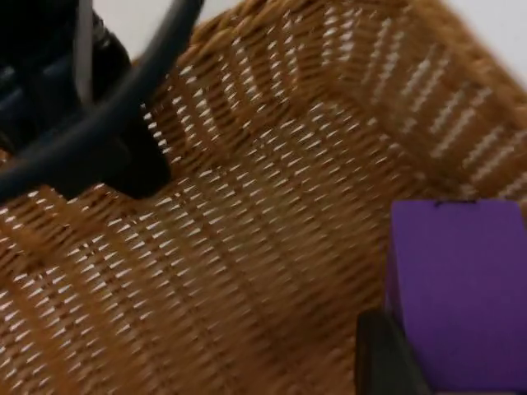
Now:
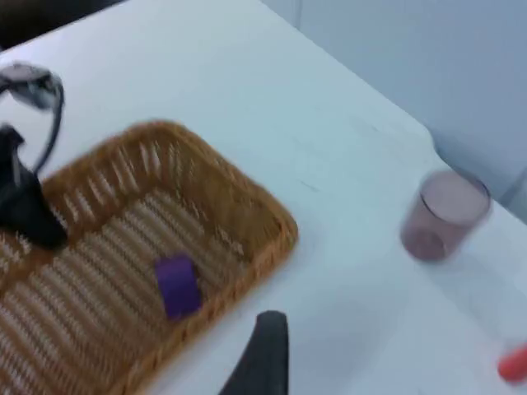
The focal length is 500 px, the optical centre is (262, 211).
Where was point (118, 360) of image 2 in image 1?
out of view
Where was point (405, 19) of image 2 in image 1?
out of view
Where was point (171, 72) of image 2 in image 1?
out of view
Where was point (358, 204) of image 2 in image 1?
out of view
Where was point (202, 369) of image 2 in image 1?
out of view
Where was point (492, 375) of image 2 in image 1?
out of view
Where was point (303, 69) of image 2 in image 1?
out of view
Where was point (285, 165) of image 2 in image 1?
out of view
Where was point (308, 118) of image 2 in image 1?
out of view
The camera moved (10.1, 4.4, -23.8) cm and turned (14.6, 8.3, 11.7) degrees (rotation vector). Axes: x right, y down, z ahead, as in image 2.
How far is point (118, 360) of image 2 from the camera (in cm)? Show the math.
In image 1: out of view, so can't triangulate
Depth by eye ≈ 48.8 cm
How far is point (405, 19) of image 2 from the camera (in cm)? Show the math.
In image 1: out of view, so can't triangulate
Depth by eye ≈ 63.9 cm
